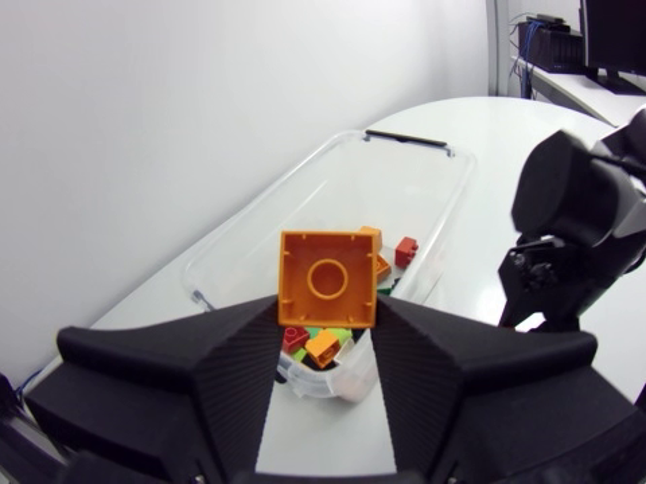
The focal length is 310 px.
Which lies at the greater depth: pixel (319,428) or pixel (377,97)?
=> pixel (377,97)
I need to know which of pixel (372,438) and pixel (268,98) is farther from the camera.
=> pixel (268,98)
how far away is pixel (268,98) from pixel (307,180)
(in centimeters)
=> around 31.0 centimeters
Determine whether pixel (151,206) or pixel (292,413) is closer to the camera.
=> pixel (292,413)
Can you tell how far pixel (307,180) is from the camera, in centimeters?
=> around 35.5 centimeters
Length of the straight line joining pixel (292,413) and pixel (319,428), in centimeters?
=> around 3.7 centimeters
